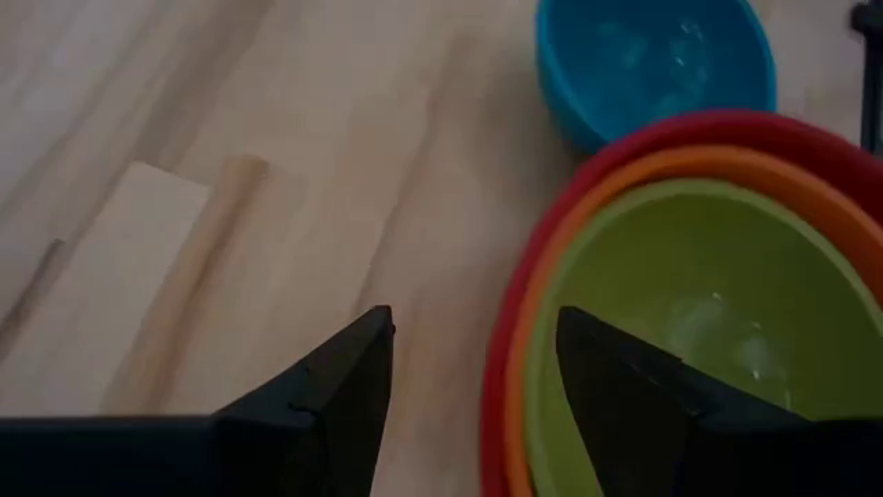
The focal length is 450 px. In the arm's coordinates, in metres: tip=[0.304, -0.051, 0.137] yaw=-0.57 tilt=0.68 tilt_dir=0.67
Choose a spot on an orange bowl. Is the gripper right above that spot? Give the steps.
Orange bowl: at (519, 343)
Spot straight below the gripper: (396, 362)
Gap right in the picture ≈ 0.033 m
Gap up in the picture ≈ 0.003 m
Picture right, in the arm's axes = (cos(yaw), sin(yaw)) = (cos(-0.57), sin(-0.57)) = (0.842, -0.540)
Picture up, in the arm's axes = (-sin(yaw), cos(yaw)) = (0.540, 0.842)
Move = gap right × picture right + gap up × picture up = 0.033 × (0.842, -0.540) + 0.003 × (0.540, 0.842) = (0.029, -0.015) m
Target = tip + move = (0.304, -0.051) + (0.029, -0.015) = (0.333, -0.066) m
Distance to move = √(0.029² + (-0.015)²) = 0.033 m
Lined up (within 0.02 m)? 0.033 ≥ 0.02, so no
